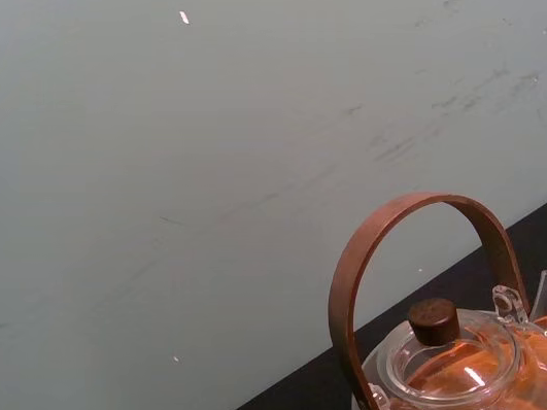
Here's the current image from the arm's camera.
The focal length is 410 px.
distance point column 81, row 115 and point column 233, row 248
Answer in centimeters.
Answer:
About 18.4 cm.
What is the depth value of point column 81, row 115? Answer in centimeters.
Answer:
About 36.2 cm.
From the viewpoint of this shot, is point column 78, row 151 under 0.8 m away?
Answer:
Yep.
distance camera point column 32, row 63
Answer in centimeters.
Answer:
About 34.6 cm.
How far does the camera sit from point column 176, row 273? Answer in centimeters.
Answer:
About 40.5 cm.
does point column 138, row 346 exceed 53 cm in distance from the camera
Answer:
Nope.
